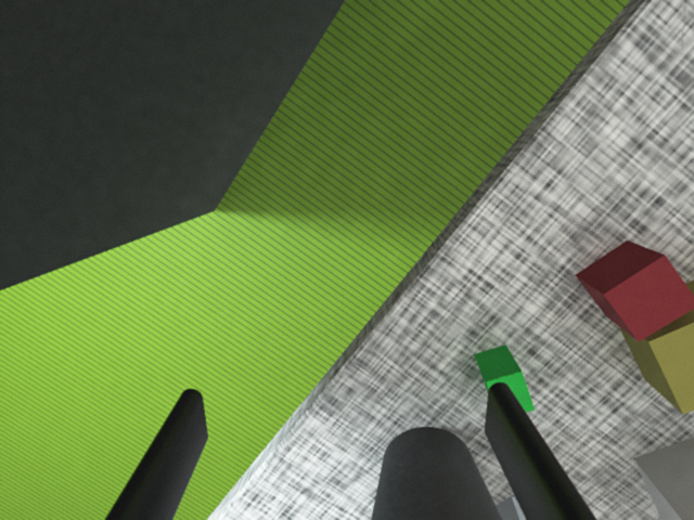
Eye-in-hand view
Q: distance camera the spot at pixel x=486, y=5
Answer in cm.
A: 83.1 cm
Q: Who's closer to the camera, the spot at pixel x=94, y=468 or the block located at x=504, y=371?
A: The block located at x=504, y=371
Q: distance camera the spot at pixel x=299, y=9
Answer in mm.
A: 673 mm
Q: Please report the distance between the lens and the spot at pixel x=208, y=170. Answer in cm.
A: 77.8 cm
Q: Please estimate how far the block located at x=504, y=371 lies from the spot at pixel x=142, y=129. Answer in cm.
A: 47.1 cm
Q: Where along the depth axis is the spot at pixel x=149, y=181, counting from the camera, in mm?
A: 589 mm
